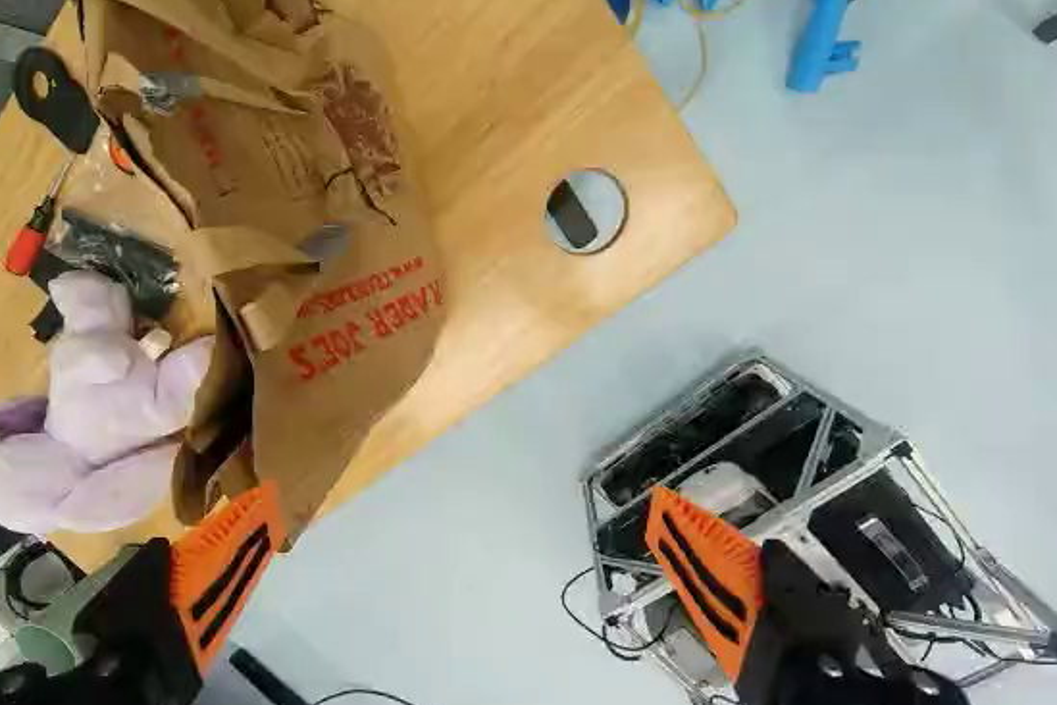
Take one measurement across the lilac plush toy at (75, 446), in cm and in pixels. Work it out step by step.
True span ≈ 23.2 cm
Endpoints: (27, 532), (135, 341)
Span in the image = √((135 − 27)² + (532 − 341)²) = 219 px
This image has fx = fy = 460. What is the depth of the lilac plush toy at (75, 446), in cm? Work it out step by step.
Distance = focal length × true span ÷ span in the image = 460 × 23.2 ÷ 219 = 48.7 cm
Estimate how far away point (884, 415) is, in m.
1.169
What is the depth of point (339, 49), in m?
0.381
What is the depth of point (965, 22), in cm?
86.5
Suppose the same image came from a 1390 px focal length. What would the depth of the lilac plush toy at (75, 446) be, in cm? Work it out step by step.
Distance = focal length × true span ÷ span in the image = 1390 × 23.2 ÷ 219 = 147.3 cm
